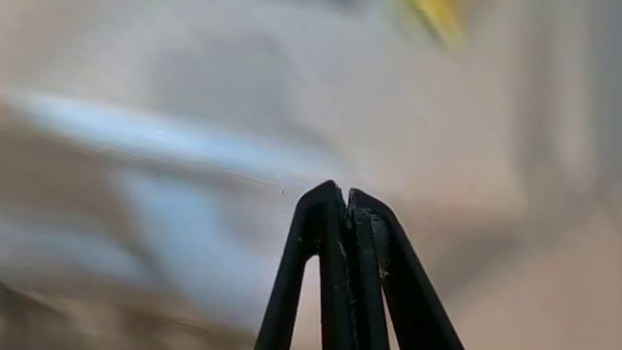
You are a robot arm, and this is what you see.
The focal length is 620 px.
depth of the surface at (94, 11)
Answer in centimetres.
33.4 centimetres

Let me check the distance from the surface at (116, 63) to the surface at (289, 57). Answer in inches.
3.5 inches

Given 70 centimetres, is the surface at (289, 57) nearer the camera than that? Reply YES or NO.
YES

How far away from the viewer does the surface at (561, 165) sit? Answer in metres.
0.291 metres

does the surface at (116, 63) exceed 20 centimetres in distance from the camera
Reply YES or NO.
YES

